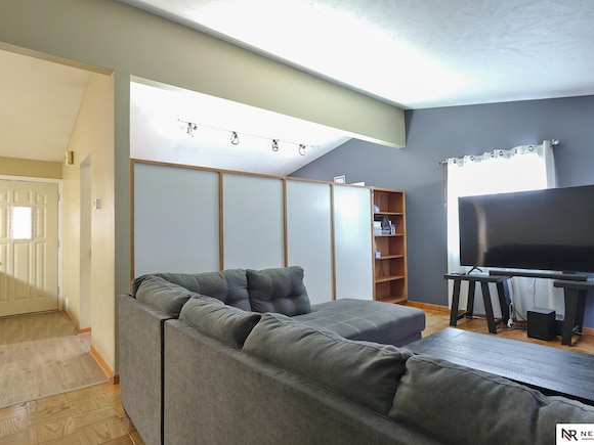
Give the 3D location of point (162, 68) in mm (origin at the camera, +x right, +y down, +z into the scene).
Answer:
(-1104, -1271, 2988)

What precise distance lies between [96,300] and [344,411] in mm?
3198

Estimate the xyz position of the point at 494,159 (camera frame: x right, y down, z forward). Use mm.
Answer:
(2497, -803, 4450)

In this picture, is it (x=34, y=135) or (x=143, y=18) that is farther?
(x=34, y=135)

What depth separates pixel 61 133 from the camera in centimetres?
462

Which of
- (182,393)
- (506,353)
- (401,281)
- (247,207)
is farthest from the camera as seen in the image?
(401,281)

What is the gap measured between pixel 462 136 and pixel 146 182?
4009mm

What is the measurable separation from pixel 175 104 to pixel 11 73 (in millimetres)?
1541

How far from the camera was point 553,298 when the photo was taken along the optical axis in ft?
13.0

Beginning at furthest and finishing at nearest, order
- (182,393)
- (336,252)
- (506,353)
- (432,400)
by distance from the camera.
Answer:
(336,252) → (506,353) → (182,393) → (432,400)

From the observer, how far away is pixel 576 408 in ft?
1.99

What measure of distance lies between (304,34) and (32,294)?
4.99 meters

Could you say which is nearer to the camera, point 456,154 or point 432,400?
point 432,400

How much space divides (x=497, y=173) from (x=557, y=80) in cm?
132

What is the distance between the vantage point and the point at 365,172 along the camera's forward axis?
19.8 ft

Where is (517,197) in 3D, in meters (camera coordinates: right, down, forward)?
(2.41, -0.27, 3.84)

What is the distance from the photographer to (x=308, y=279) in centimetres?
420

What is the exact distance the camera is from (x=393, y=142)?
17.1 feet

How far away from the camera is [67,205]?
502 centimetres

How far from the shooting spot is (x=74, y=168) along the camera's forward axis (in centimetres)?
455

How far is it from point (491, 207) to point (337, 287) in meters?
2.05

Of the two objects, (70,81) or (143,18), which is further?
(70,81)

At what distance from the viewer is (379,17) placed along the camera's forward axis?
8.52 ft
